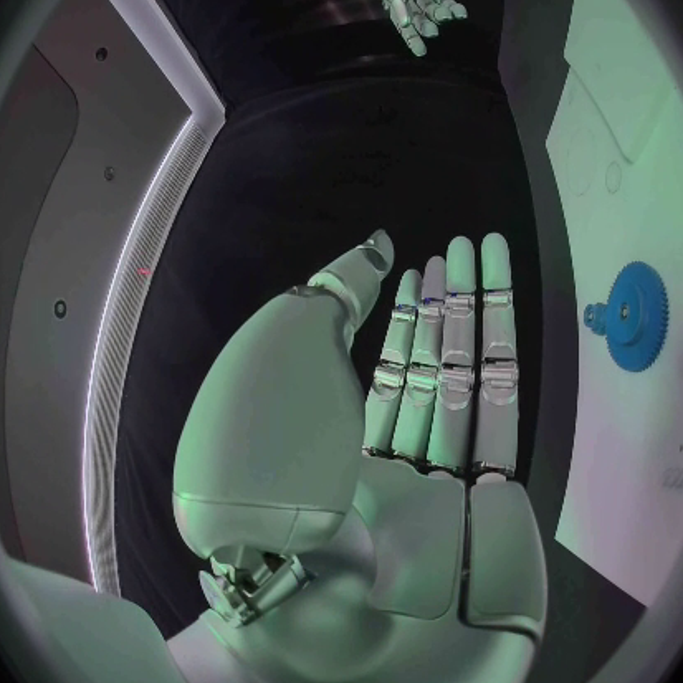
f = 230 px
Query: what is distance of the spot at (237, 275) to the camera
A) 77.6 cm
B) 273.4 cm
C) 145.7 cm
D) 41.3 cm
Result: A) 77.6 cm
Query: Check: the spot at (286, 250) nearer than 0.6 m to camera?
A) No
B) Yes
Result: A) No
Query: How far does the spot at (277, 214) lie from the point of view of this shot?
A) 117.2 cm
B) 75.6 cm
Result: B) 75.6 cm
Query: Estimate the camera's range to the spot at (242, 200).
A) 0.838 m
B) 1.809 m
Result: A) 0.838 m
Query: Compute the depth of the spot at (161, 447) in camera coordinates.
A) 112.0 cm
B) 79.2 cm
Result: B) 79.2 cm
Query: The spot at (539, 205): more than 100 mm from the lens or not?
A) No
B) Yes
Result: B) Yes
